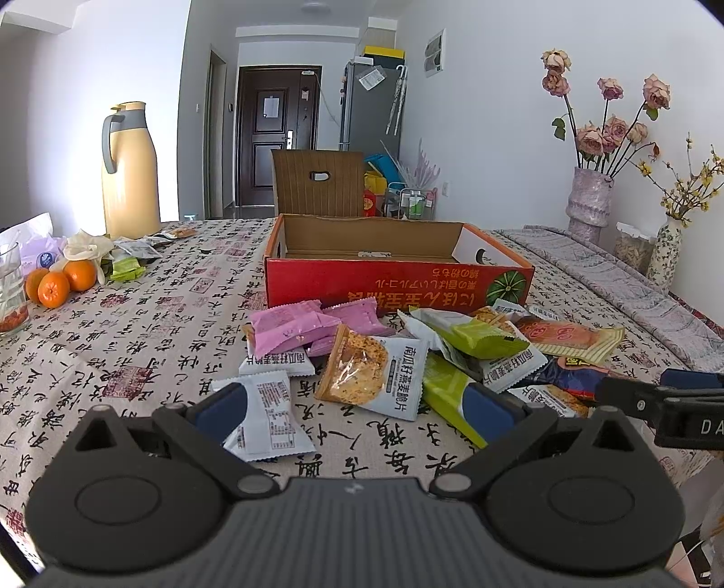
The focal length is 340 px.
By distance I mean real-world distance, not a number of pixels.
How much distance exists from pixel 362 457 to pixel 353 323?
0.130 m

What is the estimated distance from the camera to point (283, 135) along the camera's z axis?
14.197ft

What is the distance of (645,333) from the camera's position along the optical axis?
388mm

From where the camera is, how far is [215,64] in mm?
2991

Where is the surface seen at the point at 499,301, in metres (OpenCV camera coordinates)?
(0.175, -0.002, 0.387)

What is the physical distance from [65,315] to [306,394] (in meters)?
0.349

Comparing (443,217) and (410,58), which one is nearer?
(443,217)

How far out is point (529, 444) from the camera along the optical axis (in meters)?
0.069

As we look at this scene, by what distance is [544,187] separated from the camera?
1.105m

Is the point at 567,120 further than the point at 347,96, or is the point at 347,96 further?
the point at 347,96

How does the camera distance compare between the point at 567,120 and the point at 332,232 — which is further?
the point at 567,120

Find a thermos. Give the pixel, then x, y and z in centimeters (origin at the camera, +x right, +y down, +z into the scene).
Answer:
(129, 172), at (-47.3, -27.2, 55.2)

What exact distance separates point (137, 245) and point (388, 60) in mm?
3199

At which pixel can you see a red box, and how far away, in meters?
[394,276], 0.360 meters

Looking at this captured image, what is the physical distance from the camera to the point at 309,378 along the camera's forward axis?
0.282 meters

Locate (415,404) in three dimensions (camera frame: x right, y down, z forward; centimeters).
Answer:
(4.5, 7.6, 24.3)

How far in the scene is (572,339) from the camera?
0.261 metres

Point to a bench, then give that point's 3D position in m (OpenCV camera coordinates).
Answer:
[150,344], at (-0.210, 0.042, 0.297)

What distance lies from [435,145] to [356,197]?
1.184 m

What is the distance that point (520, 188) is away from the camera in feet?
4.151
